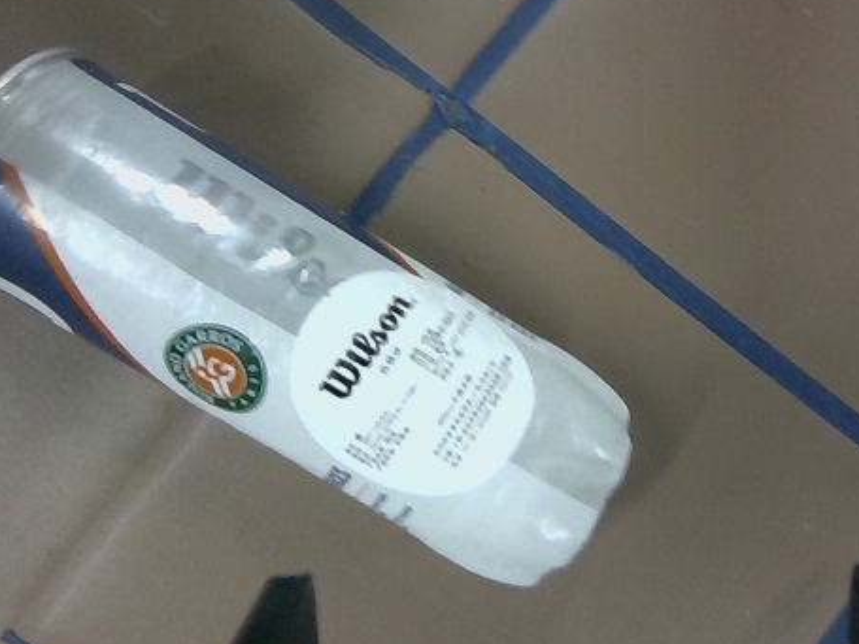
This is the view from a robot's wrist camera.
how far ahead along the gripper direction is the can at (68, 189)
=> 0.087 m.
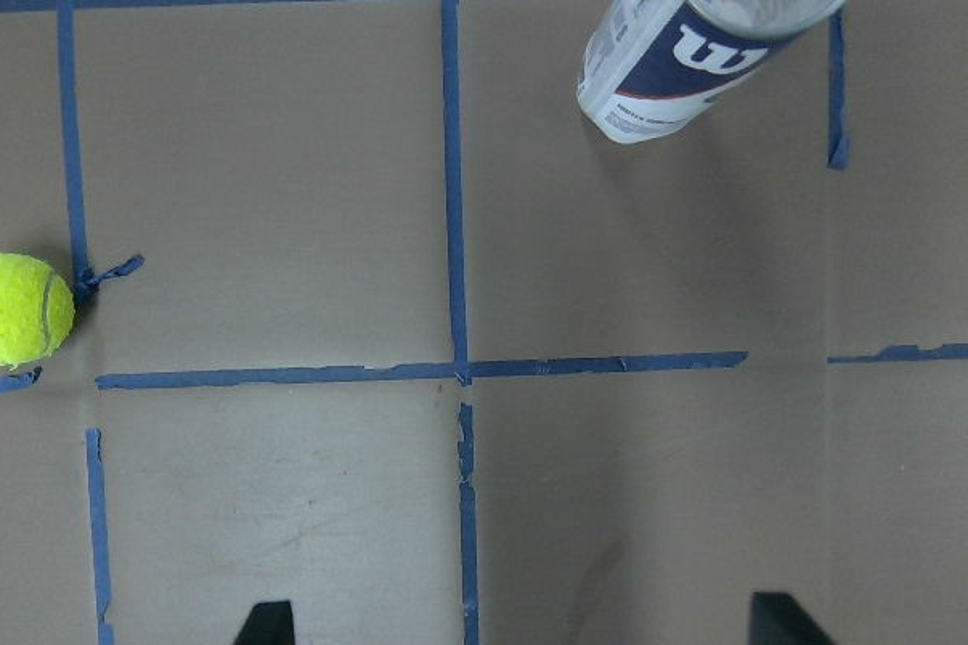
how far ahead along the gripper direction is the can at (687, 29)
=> 0.143 m.
